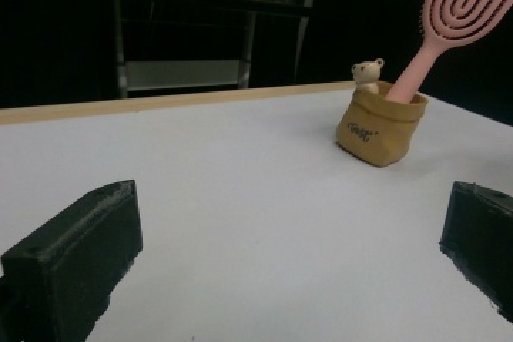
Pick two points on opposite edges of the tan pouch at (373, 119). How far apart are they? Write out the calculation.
Real size: about 7.4 cm
Endpoints: (348, 109), (411, 136)
Size in pixels = sqrt((411 - 348)^2 + (136 - 109)^2) = 69 px
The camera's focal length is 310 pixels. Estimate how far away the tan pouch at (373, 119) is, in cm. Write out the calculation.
Depth = focal length * real size / size in pixels = 310 * 7.4 / 69 = 33.2 cm
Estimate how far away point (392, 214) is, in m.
0.281
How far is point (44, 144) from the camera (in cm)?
29.3
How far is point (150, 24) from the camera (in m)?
1.552
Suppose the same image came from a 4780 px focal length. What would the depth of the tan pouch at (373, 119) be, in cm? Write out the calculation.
Depth = focal length * real size / size in pixels = 4780 * 7.4 / 69 = 512.6 cm
